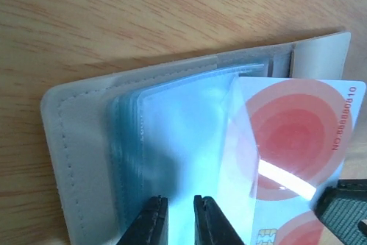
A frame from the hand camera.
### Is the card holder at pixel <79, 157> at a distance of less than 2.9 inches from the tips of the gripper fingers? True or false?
True

